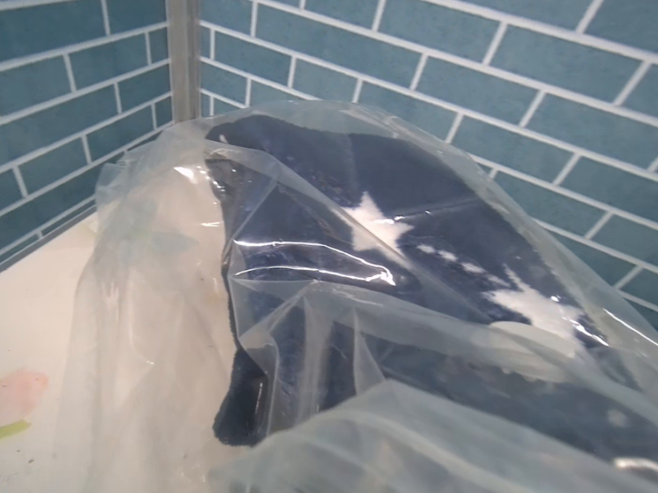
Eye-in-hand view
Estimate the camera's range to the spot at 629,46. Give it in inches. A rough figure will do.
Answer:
Looks like 15 inches.
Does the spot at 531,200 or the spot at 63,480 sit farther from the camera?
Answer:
I'd go with the spot at 531,200.
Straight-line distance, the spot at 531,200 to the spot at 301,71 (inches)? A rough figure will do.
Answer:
That's roughly 12 inches.
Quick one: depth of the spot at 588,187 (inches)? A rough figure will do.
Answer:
It's 17 inches away.
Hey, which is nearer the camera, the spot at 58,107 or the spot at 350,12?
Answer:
The closer one is the spot at 58,107.
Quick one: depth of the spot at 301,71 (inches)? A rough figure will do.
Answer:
Around 19 inches.
